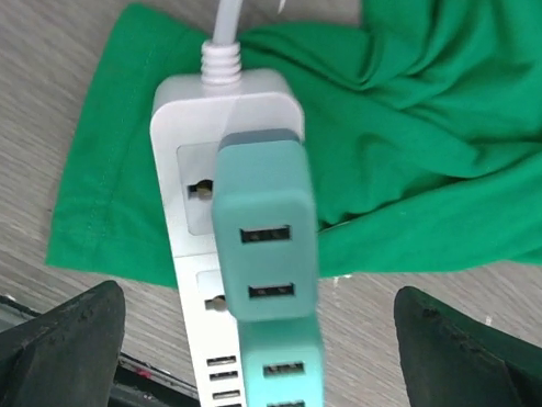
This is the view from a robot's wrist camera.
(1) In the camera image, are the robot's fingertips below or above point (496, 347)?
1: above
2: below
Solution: 1: above
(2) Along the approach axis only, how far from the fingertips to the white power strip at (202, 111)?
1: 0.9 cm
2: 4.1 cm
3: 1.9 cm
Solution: 2: 4.1 cm
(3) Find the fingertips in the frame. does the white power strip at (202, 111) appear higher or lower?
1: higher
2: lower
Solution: 1: higher
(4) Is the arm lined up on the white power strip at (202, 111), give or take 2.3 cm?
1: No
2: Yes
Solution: 1: No
